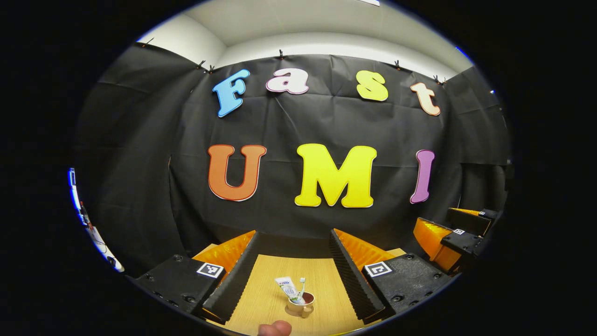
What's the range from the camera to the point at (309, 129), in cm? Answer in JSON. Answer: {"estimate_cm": 60.1}
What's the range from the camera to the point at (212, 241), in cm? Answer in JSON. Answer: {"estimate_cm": 60.9}
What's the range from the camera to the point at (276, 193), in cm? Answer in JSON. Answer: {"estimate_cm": 59.3}
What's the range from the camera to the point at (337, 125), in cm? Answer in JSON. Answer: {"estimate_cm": 59.4}
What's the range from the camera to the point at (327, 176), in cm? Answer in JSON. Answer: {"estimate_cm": 58.2}
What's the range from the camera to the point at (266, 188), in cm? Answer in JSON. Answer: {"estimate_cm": 59.5}
